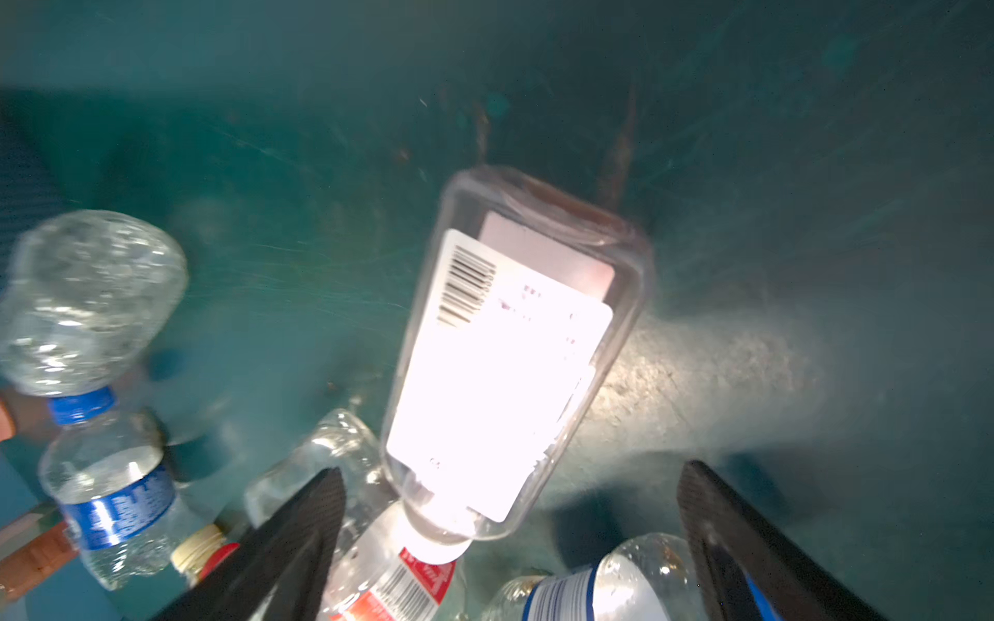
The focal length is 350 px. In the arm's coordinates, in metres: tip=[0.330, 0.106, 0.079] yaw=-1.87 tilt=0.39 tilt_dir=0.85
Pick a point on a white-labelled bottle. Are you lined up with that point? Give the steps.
White-labelled bottle: at (536, 272)
Where the gripper would land: (519, 428)
Error right in the image ≈ 0.004 m
Error up in the image ≈ 0.051 m
Image right, in the arm's axes = (cos(yaw), sin(yaw)) = (cos(-1.87), sin(-1.87)) = (-0.295, -0.956)
Image up, in the arm's axes = (-sin(yaw), cos(yaw)) = (0.956, -0.295)
Move = error right * image right + error up * image up = 0.004 * (-0.295, -0.956) + 0.051 * (0.956, -0.295) = (0.048, -0.019) m
Goal = tip + move = (0.330, 0.106) + (0.048, -0.019) = (0.378, 0.087) m
Distance to move = sqrt(0.048^2 + (-0.019)^2) = 0.052 m
Lined up (within 0.02 m)? 0.052 >= 0.02, so no
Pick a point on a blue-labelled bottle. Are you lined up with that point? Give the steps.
Blue-labelled bottle: at (105, 477)
Where the gripper would land: (519, 428)
Error right in the image ≈ -0.320 m
Error up in the image ≈ -0.130 m
Image right, in the arm's axes = (cos(yaw), sin(yaw)) = (cos(-1.87), sin(-1.87)) = (-0.295, -0.956)
Image up, in the arm's axes = (-sin(yaw), cos(yaw)) = (0.956, -0.295)
Move = error right * image right + error up * image up = -0.320 * (-0.295, -0.956) + (-0.130) * (0.956, -0.295) = (-0.030, 0.344) m
Goal = tip + move = (0.330, 0.106) + (-0.030, 0.344) = (0.300, 0.450) m
Distance to move = sqrt((-0.030)^2 + 0.344^2) = 0.345 m
Lined up (within 0.02 m)? 0.345 >= 0.02, so no
